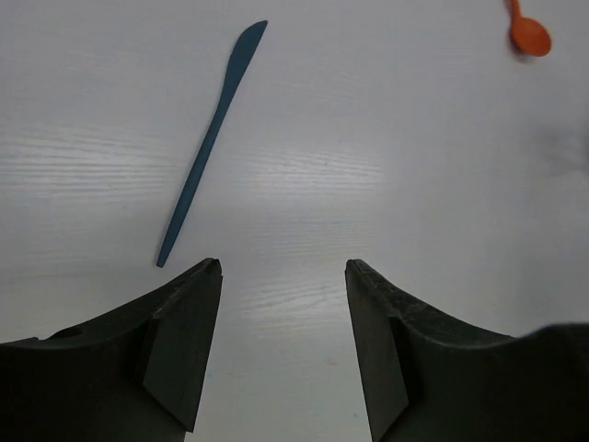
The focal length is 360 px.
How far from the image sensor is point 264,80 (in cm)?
25.8

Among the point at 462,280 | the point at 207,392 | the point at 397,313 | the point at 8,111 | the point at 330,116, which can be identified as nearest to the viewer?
the point at 397,313

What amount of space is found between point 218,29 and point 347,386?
0.289m

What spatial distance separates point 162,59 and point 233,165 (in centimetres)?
8.1

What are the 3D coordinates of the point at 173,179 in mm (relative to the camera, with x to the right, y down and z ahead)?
(-82, -31, 237)

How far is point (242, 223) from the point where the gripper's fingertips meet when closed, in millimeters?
114

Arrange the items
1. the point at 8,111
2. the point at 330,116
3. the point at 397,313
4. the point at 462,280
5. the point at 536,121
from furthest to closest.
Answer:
the point at 536,121 → the point at 462,280 → the point at 330,116 → the point at 8,111 → the point at 397,313

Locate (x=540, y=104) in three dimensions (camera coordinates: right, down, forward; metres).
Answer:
(0.255, -0.128, 0.373)

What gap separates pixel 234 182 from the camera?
0.830 ft

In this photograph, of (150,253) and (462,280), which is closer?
(150,253)

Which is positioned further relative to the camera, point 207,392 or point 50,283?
point 207,392

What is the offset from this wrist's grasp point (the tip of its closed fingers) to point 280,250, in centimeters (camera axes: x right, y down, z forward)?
(-0.7, 0.2, 12.0)

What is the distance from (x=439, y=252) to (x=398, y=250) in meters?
0.047

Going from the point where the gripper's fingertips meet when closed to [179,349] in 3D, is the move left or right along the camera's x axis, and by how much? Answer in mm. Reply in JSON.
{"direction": "left", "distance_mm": 27}

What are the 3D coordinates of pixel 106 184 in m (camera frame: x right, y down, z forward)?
(-0.118, -0.026, 0.222)

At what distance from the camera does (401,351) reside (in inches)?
2.99

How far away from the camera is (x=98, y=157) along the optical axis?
219mm

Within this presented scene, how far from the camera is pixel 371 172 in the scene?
0.975 ft

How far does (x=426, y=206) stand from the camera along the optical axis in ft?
1.055

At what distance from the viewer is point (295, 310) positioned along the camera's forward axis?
0.908 feet

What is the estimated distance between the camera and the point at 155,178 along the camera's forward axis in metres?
0.233

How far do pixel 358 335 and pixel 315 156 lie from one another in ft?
0.576

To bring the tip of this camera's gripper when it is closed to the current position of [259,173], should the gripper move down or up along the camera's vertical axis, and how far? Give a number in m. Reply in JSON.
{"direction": "up", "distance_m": 0.054}

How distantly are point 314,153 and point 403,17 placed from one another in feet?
0.476

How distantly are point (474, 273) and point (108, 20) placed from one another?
1.183ft

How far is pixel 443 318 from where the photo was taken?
0.278ft

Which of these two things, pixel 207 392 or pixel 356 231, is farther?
pixel 356 231
